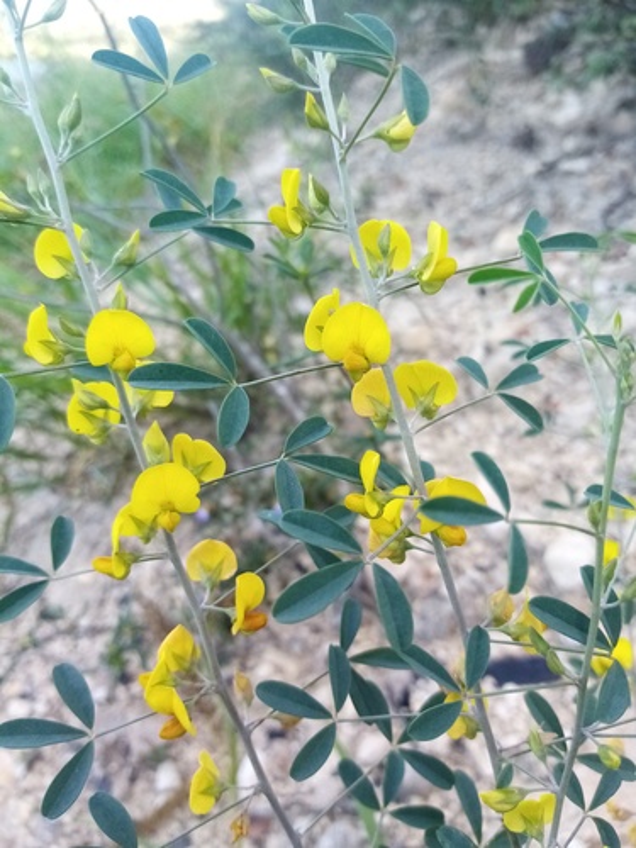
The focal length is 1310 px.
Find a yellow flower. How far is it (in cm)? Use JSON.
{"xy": [357, 338], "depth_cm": 27.8}
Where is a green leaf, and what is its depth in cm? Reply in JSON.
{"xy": [336, 41], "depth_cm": 26.9}
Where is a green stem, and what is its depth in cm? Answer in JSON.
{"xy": [116, 128], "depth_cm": 31.5}
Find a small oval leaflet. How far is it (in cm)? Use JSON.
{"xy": [316, 592], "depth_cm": 27.7}
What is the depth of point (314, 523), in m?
0.279
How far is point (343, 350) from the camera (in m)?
0.280
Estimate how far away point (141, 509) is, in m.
0.287
